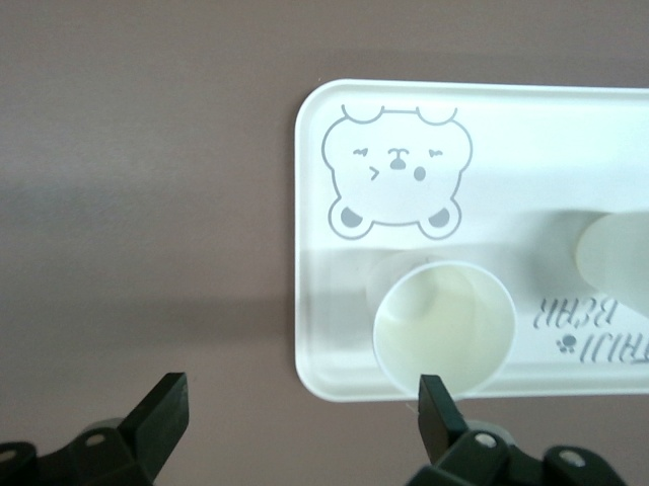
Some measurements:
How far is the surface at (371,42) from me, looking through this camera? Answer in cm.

Approximately 25.6 centimeters.

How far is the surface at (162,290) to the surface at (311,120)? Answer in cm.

roughly 15.6 centimeters

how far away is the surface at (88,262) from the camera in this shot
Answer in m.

It's about 0.270 meters away.

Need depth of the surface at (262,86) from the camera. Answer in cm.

25.7 centimeters.

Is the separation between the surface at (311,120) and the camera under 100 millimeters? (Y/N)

N

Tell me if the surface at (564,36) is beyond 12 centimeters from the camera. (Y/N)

Y

